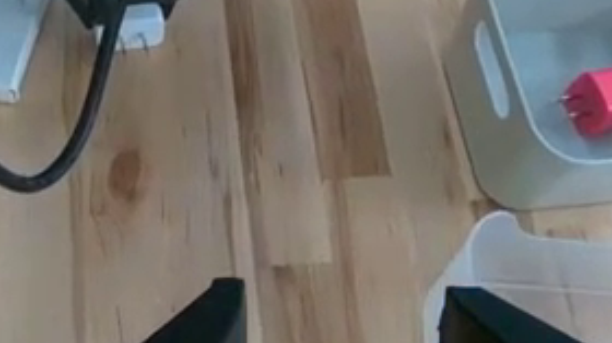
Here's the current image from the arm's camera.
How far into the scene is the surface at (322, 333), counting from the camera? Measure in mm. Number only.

373

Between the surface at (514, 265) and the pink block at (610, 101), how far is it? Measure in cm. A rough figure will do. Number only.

12

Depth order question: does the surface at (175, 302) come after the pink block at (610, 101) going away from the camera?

Nope

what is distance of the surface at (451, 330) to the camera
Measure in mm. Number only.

97

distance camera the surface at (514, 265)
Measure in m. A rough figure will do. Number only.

0.39

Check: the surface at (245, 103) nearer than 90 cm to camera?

Yep

